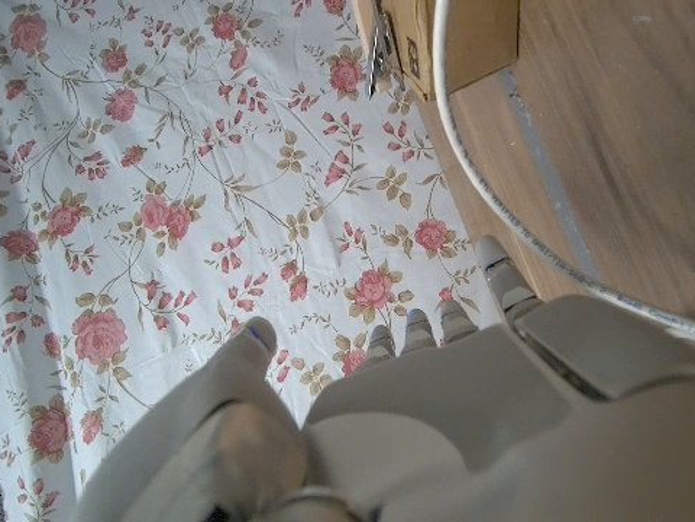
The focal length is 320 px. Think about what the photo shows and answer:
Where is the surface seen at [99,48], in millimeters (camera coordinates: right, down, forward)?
(-459, -363, 653)

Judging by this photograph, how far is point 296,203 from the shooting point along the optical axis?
0.53m

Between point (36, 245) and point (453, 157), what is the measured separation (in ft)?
2.35

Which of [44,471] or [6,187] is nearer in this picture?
[44,471]

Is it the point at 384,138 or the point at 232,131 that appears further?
the point at 232,131

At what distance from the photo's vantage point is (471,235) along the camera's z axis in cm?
44.7

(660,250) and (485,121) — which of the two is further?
(485,121)

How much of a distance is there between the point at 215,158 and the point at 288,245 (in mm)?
194

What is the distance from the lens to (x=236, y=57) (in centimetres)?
59.0

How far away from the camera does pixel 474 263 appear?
464 millimetres

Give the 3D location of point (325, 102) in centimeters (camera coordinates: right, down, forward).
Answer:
(-3.5, -24.0, 54.4)

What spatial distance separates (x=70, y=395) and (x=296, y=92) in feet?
1.86

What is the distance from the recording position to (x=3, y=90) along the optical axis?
2.195 feet

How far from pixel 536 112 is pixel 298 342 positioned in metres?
0.40

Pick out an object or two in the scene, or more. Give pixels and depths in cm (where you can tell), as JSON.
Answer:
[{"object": "box", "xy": [466, 35], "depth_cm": 18.0}, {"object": "cable", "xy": [519, 231]}]

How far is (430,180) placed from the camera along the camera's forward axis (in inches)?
19.34

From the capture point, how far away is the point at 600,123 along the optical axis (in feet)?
0.50

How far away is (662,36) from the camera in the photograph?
110 millimetres
